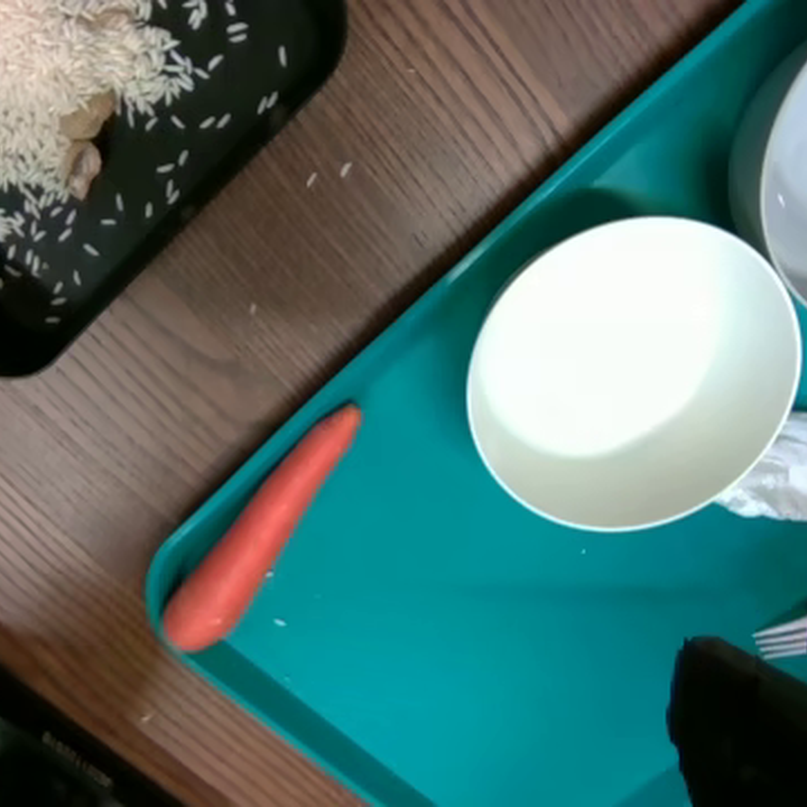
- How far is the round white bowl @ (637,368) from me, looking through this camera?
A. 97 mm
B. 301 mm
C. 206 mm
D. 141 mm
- B
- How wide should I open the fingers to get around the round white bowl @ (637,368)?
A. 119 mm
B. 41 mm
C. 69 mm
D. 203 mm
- A
